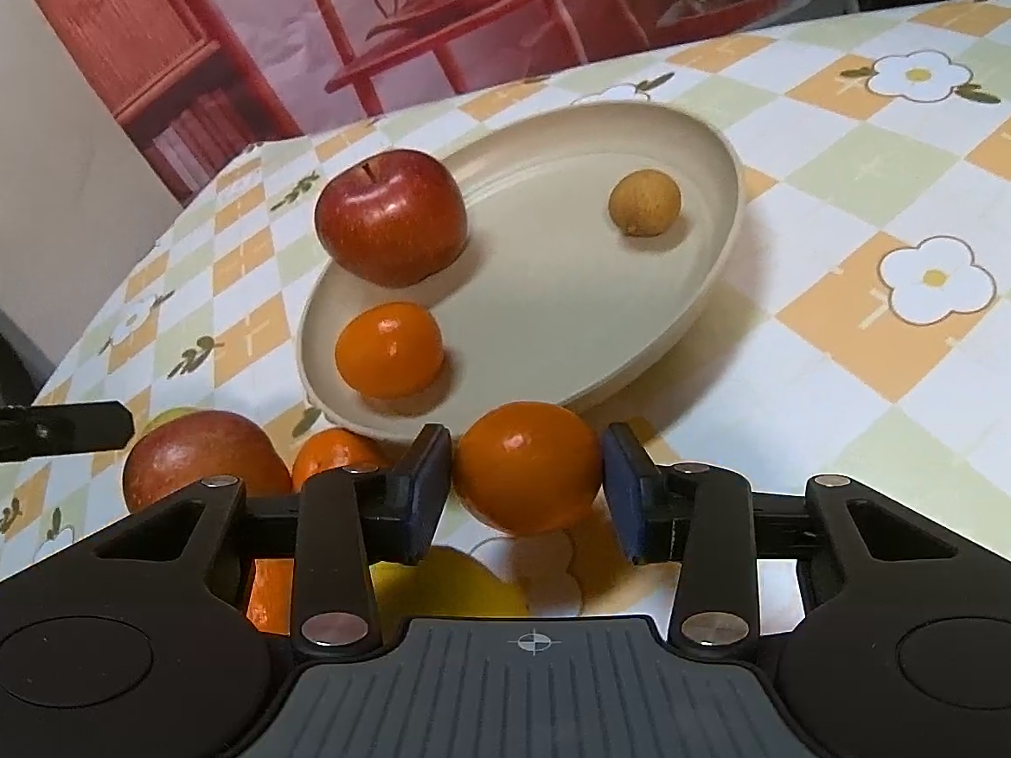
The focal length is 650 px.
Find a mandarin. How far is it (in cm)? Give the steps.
Position in the image: (387, 350)
Edges: (371, 309), (408, 397)
Span in pixels = √((408 - 371)² + (397 - 309)²) = 95 px
True span ≈ 3.6 cm
Distance = focal length × true span / span in pixels = 650 × 3.6 / 95 = 24.6 cm
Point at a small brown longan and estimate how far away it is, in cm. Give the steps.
Position in the image: (644, 200)
Edges: (608, 203), (681, 203)
Span in pixels = 681 - 608 = 73 px
True span ≈ 2.9 cm
Distance = focal length × true span / span in pixels = 650 × 2.9 / 73 = 25.8 cm
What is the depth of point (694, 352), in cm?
21.2
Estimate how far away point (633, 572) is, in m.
0.165
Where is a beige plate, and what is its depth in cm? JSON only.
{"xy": [574, 308], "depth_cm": 24.9}
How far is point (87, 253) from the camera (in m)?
1.107
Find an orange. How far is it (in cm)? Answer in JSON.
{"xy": [525, 467], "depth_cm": 13.3}
